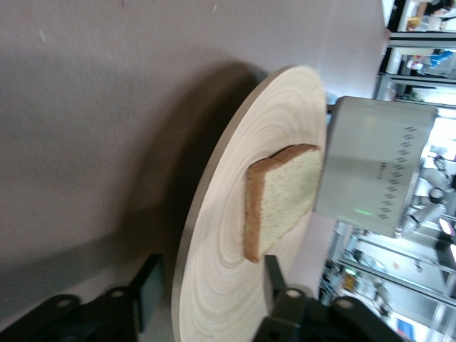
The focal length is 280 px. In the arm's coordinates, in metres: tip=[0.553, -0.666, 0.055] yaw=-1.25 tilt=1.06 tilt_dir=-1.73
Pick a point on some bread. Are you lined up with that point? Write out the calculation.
Bread: pixel (282, 181)
Where the gripper would land, going straight down: (190, 267)
Offset right in the picture ≈ 0.127 m
Offset up in the picture ≈ 0.000 m
Picture right, in the arm's axes = (cos(yaw), sin(yaw)) = (cos(-1.25), sin(-1.25)) = (0.315, -0.949)
Picture up, in the arm's axes = (-sin(yaw), cos(yaw)) = (0.949, 0.315)
Move = offset right · picture right + offset up · picture up = 0.127 · (0.315, -0.949) + 0.000 · (0.949, 0.315) = (0.040, -0.121) m
Goal = tip + move = (0.553, -0.666) + (0.040, -0.121) = (0.593, -0.787) m
Distance to move = √(0.040² + (-0.121)²) = 0.127 m
Lined up (within 0.02 m)? 0.127 ≥ 0.02, so no
